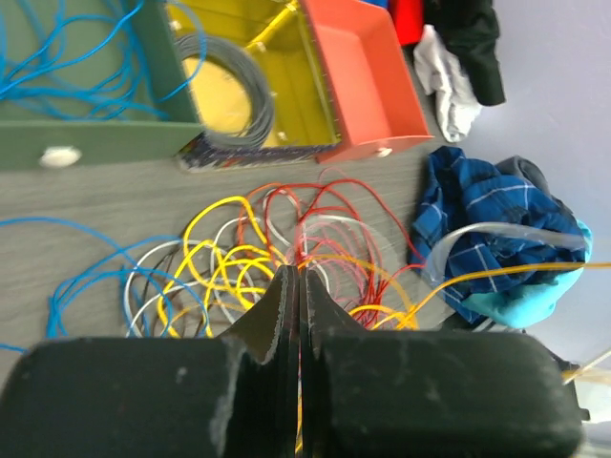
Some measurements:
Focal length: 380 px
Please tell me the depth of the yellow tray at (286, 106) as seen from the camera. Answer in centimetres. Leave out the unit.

43.2

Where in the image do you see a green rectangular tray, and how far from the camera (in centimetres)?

(124, 143), 25.9 cm

